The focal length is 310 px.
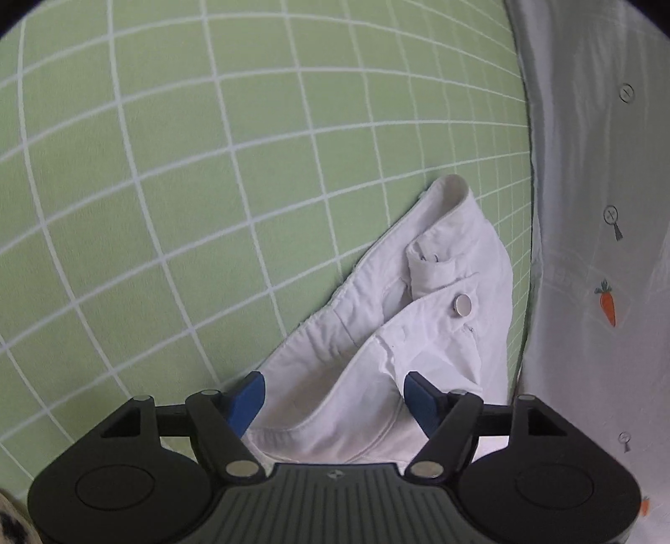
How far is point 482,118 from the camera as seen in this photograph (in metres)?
0.237

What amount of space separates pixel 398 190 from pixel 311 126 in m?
0.076

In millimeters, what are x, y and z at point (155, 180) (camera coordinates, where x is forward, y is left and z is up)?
(105, 73, 51)

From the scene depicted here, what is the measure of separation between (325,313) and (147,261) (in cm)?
9.9

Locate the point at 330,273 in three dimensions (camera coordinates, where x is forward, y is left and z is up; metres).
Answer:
(0.176, 0.002, 0.018)

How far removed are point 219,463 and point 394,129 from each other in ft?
0.649

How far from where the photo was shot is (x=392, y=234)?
195 millimetres

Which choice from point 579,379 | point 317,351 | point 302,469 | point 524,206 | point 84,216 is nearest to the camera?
point 302,469

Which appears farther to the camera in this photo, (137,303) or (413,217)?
(413,217)

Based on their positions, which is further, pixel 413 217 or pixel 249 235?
pixel 413 217

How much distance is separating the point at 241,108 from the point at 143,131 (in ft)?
0.150

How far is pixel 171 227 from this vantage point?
0.116 meters

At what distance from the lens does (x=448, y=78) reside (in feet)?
0.638

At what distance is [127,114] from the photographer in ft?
0.288

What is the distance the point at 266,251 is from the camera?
0.484ft

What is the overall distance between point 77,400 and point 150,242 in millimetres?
81

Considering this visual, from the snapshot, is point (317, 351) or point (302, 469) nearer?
point (302, 469)

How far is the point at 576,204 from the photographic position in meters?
0.338

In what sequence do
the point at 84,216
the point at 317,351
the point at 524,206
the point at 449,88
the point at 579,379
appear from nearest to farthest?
1. the point at 84,216
2. the point at 317,351
3. the point at 449,88
4. the point at 524,206
5. the point at 579,379

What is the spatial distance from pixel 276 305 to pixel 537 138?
42.4 centimetres

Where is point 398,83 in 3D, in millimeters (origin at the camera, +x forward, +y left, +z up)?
(166, -43, 148)

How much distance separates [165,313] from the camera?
12.4 centimetres

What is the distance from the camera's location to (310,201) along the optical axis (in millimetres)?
155
